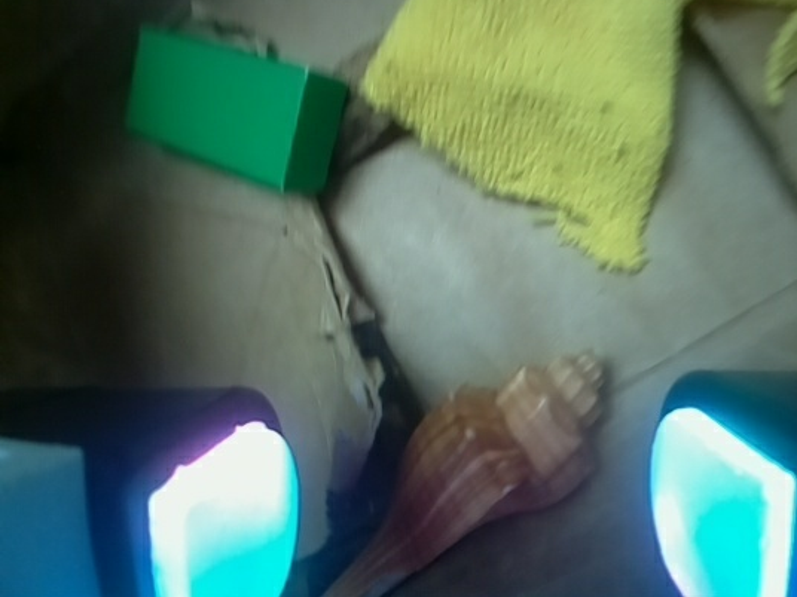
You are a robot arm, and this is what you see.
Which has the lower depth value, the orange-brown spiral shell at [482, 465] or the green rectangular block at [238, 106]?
The orange-brown spiral shell.

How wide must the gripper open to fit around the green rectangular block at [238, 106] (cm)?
Roughly 3.0 centimeters.

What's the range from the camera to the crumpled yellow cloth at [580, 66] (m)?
Roughly 0.106 meters.

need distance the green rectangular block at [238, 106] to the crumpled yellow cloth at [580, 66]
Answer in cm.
Roughly 8.1 centimeters.

